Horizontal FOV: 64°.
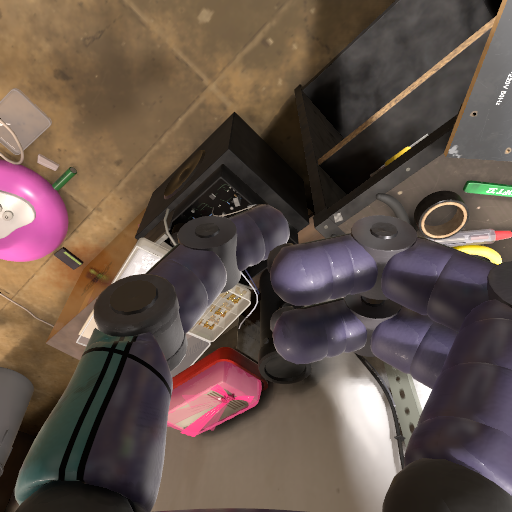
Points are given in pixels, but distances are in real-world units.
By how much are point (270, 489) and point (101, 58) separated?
79.9cm

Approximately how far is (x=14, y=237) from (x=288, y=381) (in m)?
0.678

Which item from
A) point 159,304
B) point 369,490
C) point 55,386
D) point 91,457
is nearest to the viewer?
point 91,457

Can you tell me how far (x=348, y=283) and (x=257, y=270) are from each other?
2.335 feet

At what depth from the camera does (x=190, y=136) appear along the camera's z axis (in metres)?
0.819

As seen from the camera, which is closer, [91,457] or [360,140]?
[91,457]

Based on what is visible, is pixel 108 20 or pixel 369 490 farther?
pixel 108 20

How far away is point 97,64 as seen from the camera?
0.735 metres

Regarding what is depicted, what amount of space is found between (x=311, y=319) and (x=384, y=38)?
72.6 centimetres

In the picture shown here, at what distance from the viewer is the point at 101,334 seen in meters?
0.063

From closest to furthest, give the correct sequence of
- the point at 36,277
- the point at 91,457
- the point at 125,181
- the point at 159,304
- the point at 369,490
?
the point at 91,457
the point at 159,304
the point at 369,490
the point at 125,181
the point at 36,277

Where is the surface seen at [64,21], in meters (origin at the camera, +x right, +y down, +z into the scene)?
(-0.324, -0.396, 0.692)

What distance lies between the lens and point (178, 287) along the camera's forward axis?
71 millimetres

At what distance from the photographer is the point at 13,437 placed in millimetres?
1272

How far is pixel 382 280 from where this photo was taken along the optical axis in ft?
0.217

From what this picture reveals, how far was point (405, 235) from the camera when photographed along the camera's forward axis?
67 millimetres

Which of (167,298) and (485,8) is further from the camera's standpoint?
(485,8)

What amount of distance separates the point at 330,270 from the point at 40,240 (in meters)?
0.996

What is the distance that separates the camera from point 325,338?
7.4cm

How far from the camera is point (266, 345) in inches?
28.21

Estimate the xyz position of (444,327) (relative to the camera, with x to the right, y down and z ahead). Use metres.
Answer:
(0.032, 0.012, 0.070)

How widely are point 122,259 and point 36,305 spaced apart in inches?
20.07

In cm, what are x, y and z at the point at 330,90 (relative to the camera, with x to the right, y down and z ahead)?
(13.1, -29.2, 72.2)
